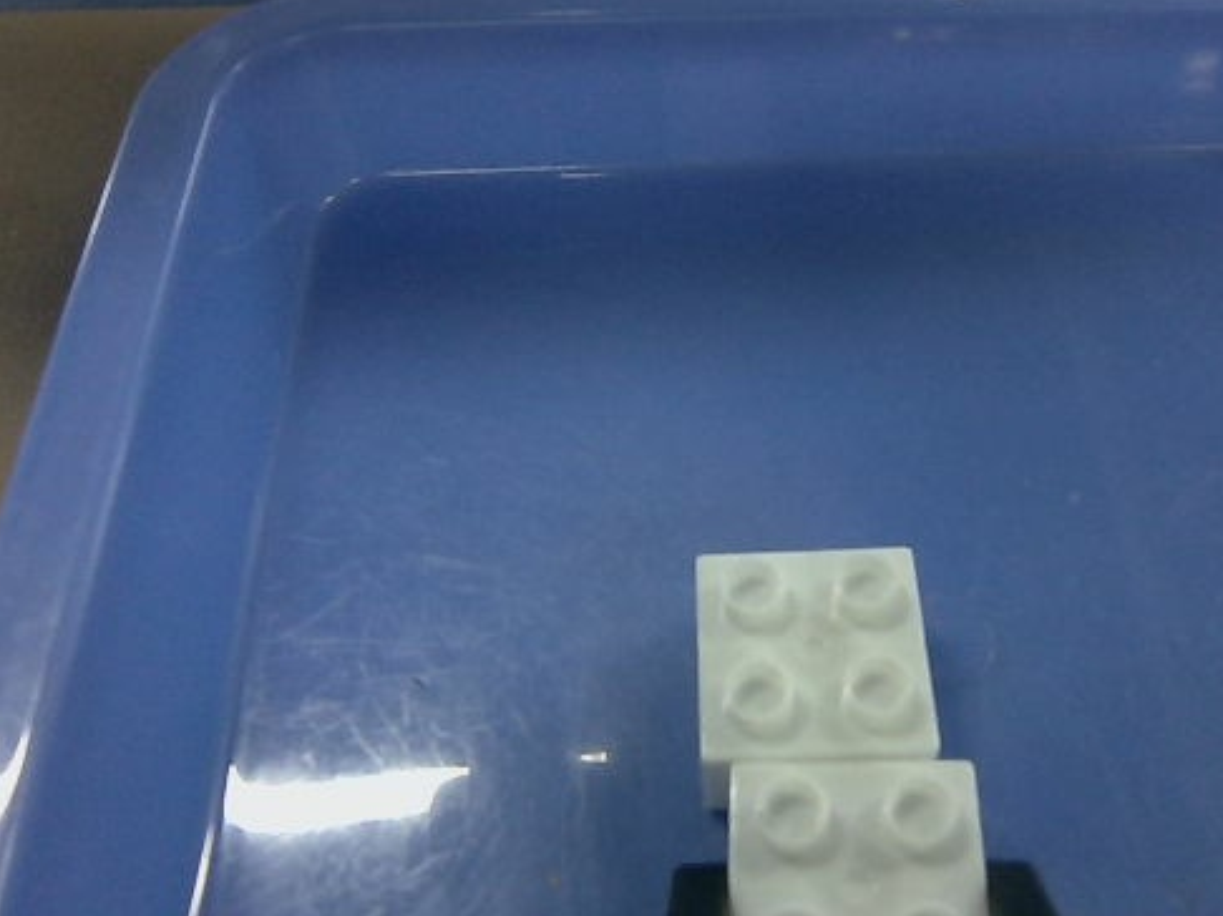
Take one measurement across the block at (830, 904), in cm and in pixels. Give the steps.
Real size ≈ 3.0 cm
Edges: (733, 906), (985, 902)
Apparent size = √((985 − 733)² + (906 − 902)²) = 252 px
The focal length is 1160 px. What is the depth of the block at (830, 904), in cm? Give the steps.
Distance from the camera = focal length × real size / apparent size = 1160 × 3.0 / 252 = 13.8 cm
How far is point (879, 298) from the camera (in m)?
0.227
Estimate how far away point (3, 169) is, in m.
0.243
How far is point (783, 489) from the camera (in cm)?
20.1
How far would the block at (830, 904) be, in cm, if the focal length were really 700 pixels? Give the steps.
Distance from the camera = focal length × real size / apparent size = 700 × 3.0 / 252 = 8.3 cm
